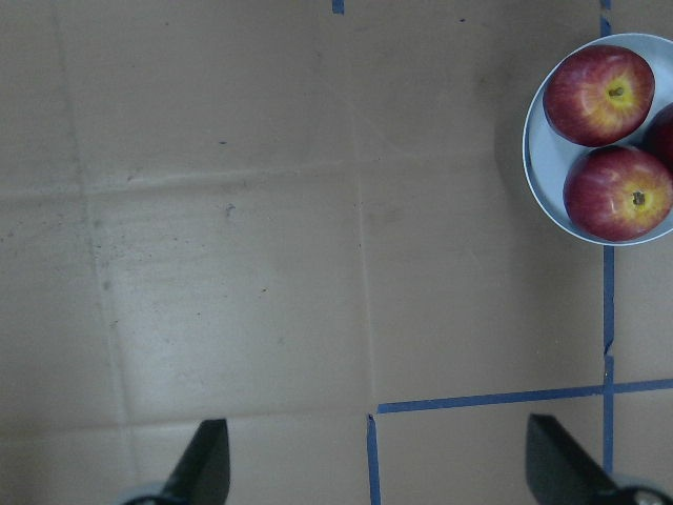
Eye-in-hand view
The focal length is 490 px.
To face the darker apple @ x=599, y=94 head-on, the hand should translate 18.4 centimeters to the right and 15.6 centimeters up.
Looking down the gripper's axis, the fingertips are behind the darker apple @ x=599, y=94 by 22.8 centimeters.
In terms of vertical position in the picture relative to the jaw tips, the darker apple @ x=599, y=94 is further up.
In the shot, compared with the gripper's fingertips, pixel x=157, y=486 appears lower.
